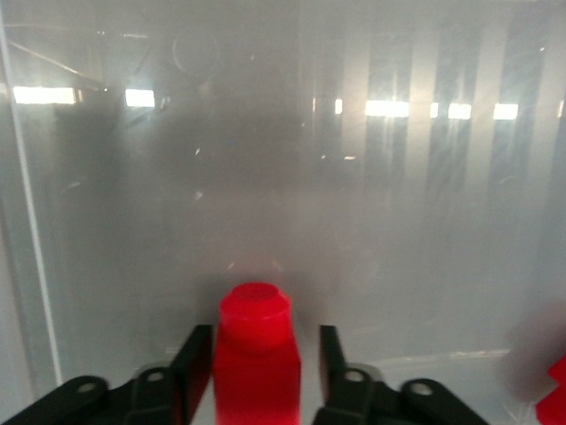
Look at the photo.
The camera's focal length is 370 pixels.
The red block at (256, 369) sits 12.3 cm from the camera.
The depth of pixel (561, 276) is 17.2 cm.
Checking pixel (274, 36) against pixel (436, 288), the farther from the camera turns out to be pixel (436, 288).
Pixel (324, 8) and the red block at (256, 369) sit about 13.0 cm from each other.
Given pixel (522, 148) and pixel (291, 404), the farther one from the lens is pixel (522, 148).
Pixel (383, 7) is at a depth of 13.6 cm.
